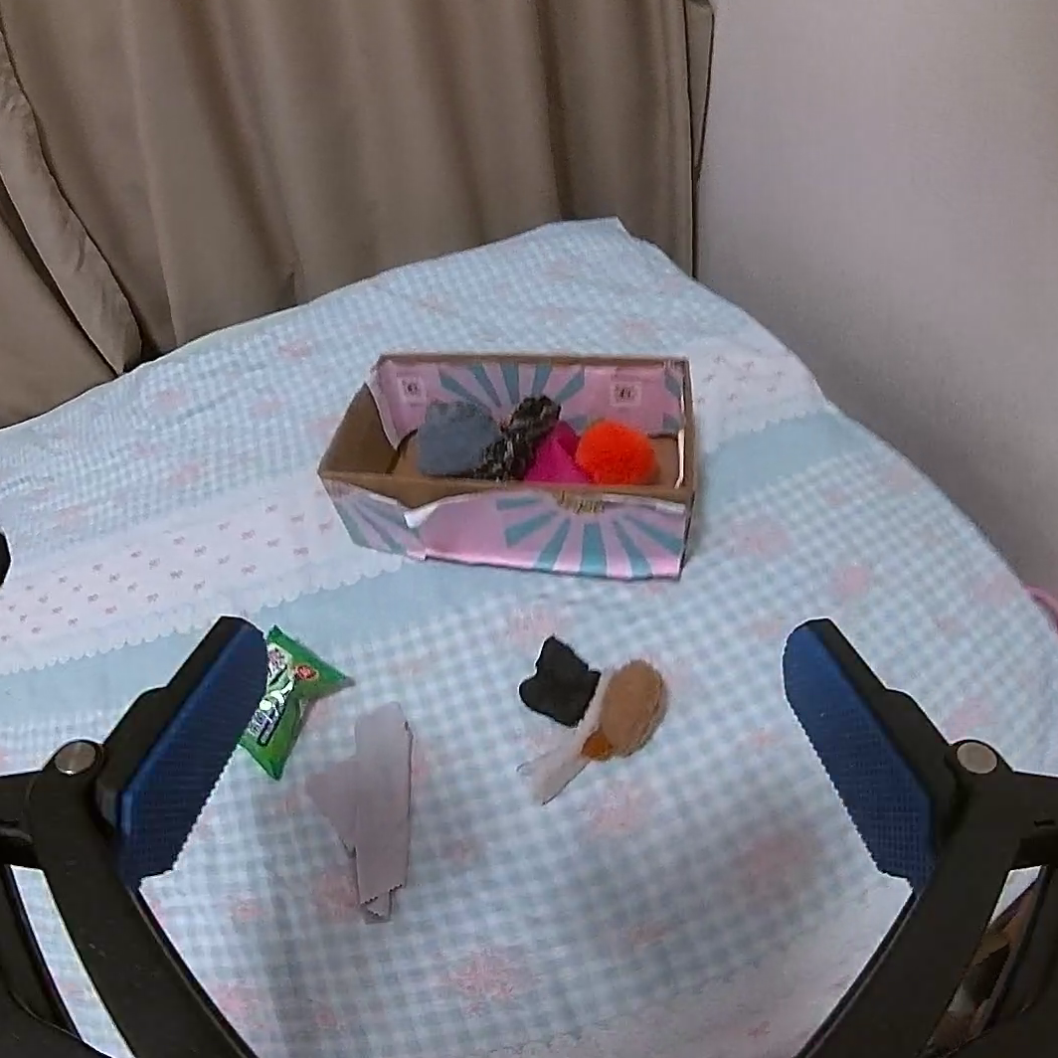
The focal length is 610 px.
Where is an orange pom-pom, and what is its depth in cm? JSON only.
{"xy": [617, 456], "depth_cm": 51.6}
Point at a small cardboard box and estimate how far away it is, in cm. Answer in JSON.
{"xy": [622, 533], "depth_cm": 46.5}
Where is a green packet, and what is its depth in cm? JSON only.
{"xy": [297, 676], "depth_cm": 42.0}
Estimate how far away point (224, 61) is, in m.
0.70
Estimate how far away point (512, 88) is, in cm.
85.2
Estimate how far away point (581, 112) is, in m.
0.93
